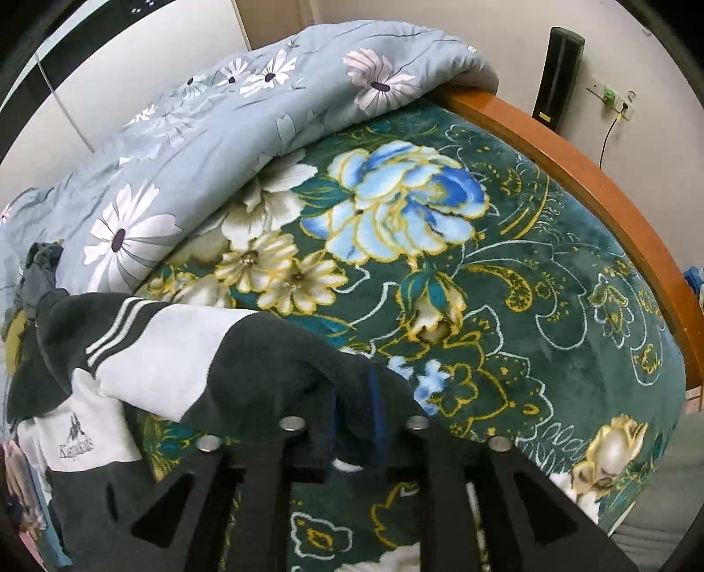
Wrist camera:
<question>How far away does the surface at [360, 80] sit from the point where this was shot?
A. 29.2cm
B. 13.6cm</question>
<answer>A. 29.2cm</answer>
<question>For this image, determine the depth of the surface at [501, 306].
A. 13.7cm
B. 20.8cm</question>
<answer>B. 20.8cm</answer>
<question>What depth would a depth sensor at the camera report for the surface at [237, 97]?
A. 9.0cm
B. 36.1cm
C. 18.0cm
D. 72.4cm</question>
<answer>B. 36.1cm</answer>
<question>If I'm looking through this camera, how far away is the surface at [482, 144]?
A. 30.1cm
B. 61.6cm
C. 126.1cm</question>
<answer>A. 30.1cm</answer>
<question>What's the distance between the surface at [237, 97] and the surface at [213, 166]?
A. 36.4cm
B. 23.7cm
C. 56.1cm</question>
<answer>B. 23.7cm</answer>
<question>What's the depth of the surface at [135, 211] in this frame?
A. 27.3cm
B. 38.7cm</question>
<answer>A. 27.3cm</answer>
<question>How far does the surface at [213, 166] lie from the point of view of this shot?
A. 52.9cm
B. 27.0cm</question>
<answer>B. 27.0cm</answer>
